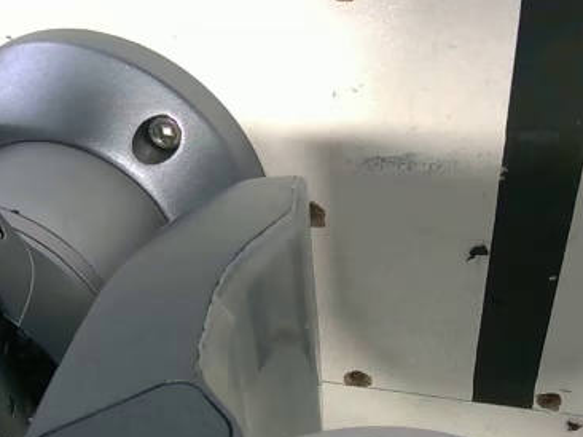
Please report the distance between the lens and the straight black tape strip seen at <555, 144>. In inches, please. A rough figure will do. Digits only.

6

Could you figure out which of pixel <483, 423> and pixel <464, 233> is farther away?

pixel <483, 423>

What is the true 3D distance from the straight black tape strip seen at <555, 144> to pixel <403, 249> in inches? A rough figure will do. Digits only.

2

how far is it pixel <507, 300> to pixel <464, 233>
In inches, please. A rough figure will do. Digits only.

1

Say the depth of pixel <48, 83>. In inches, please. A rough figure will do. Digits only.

6

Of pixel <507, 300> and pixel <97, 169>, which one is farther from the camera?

pixel <507, 300>

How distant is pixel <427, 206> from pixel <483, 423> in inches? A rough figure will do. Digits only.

4

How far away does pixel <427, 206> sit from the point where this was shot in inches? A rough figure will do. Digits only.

7

